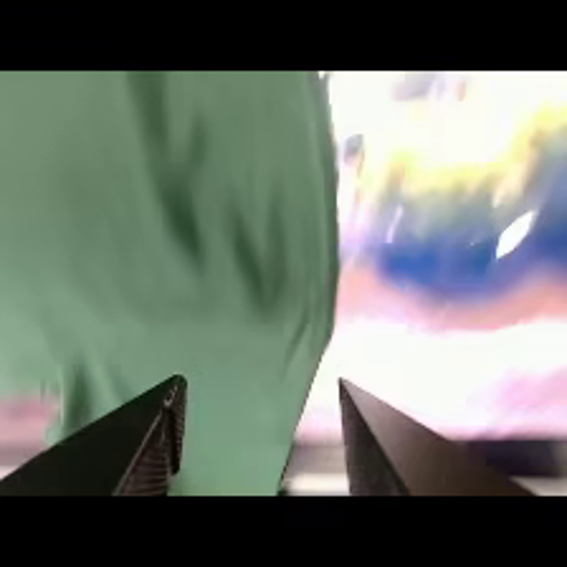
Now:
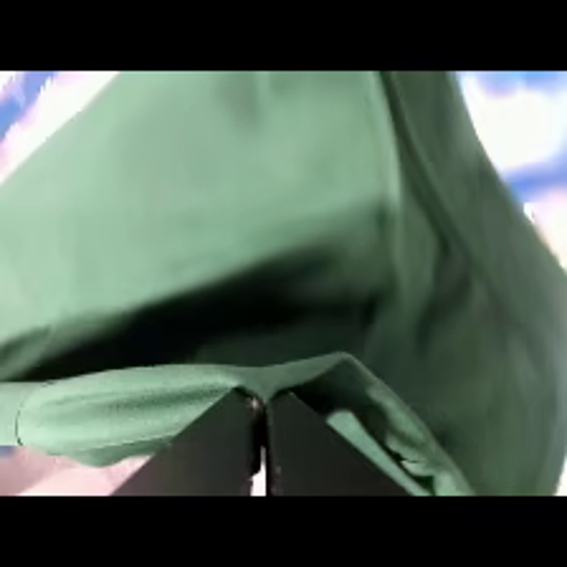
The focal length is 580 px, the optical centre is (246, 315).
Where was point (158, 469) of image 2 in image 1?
on the gripper
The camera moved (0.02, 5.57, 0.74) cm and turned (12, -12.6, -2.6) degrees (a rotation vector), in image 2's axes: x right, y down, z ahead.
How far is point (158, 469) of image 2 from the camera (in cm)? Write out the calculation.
Match in image 1: it moves with the camera, so can't triangulate
Depth ≈ 13.1 cm
